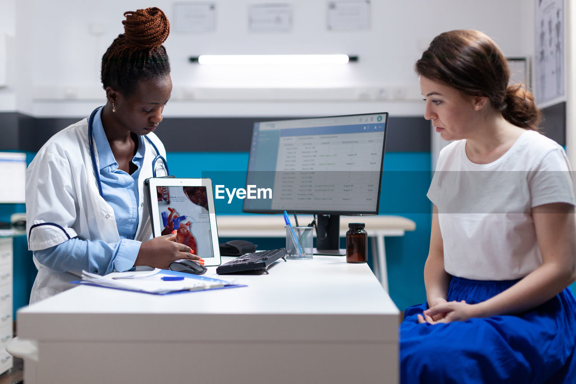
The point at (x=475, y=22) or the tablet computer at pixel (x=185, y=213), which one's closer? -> The tablet computer at pixel (x=185, y=213), by the look of it.
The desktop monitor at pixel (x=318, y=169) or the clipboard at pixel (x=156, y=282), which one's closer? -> The clipboard, by the look of it.
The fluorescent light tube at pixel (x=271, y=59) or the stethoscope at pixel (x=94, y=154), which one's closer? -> The stethoscope, by the look of it.
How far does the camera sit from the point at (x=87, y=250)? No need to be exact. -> Estimated at 1.59 m.
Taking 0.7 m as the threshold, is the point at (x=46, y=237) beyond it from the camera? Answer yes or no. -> Yes
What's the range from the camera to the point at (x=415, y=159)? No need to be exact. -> Around 3.55 m.
